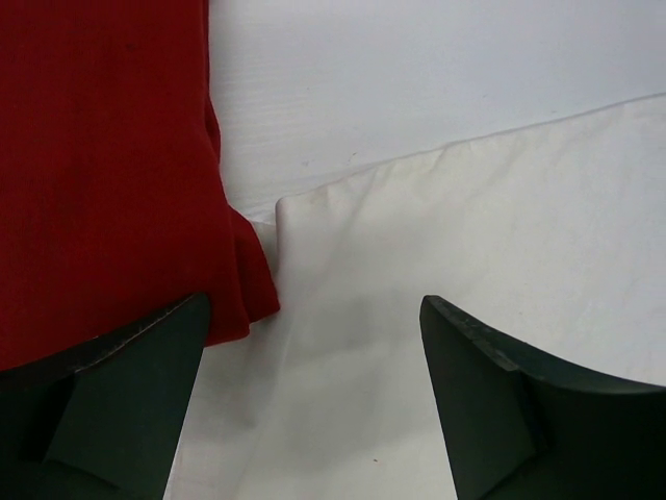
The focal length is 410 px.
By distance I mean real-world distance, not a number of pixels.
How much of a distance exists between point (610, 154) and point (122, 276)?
0.275 meters

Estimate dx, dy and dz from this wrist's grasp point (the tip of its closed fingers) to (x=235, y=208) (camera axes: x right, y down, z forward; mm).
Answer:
(-41, -41, 56)

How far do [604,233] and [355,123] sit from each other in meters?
0.164

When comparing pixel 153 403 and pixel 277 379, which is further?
pixel 277 379

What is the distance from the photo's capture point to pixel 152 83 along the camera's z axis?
0.151 metres

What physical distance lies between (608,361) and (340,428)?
0.164m

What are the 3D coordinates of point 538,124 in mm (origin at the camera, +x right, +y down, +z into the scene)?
(125, -78, 239)

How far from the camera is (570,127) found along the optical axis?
0.792ft

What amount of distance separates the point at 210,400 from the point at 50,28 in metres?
0.167

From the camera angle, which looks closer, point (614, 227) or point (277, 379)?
point (277, 379)

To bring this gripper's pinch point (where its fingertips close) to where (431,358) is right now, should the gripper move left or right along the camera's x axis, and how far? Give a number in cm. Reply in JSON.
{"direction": "right", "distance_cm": 4.0}

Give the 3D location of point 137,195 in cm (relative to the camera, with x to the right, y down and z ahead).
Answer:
(-6.9, -2.2, 14.6)

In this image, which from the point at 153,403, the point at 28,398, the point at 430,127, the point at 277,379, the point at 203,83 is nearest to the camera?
the point at 28,398

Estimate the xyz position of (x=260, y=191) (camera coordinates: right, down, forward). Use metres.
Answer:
(-0.035, -0.033, 0.207)

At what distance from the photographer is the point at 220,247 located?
0.503ft

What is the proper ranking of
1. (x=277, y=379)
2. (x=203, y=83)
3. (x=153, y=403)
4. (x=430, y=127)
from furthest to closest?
1. (x=430, y=127)
2. (x=277, y=379)
3. (x=203, y=83)
4. (x=153, y=403)

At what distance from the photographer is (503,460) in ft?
0.275

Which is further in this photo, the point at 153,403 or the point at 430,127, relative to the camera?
the point at 430,127

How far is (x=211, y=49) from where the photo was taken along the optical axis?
8.17 inches

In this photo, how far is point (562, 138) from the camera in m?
0.240

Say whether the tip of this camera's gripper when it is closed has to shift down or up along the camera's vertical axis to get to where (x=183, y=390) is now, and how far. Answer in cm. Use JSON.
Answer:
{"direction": "down", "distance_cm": 2.6}

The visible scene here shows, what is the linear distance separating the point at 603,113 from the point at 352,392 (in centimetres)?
22.5

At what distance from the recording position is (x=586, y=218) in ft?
0.789

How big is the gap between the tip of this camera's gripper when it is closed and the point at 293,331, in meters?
0.063

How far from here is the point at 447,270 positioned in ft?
0.732

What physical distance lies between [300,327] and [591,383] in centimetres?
15.2

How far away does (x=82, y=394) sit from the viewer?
7.5 centimetres
